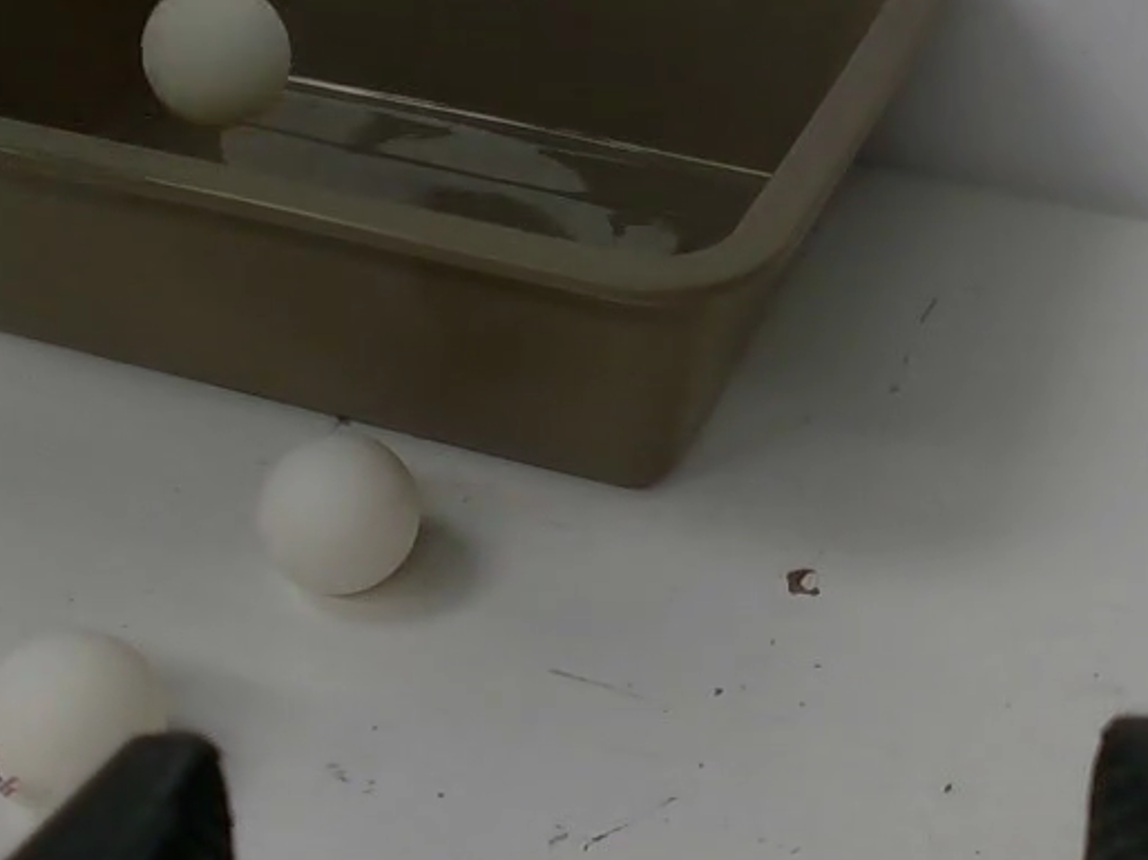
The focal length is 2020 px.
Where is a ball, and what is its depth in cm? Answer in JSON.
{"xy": [213, 39], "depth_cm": 63.1}
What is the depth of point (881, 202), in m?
0.67
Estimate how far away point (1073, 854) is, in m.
0.45
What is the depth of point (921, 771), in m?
0.47
